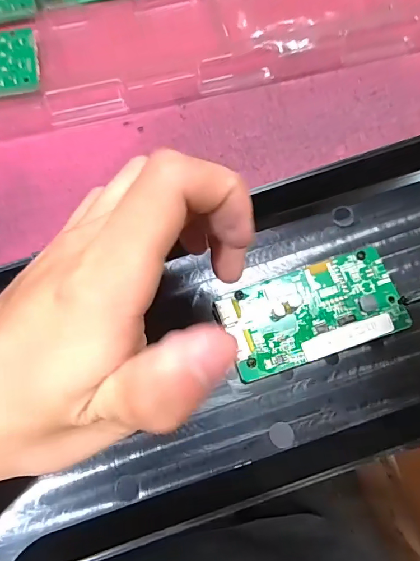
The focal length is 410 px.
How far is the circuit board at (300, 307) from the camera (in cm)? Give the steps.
Opposite edges: (233, 337), (394, 284)
Physical size ≈ 9.1 cm
Size in the image = √((394 - 233)² + (337 - 284)²) = 169 px
Depth = focal length × physical size / size in the image = 410 × 9.1 / 169 = 22.1 cm
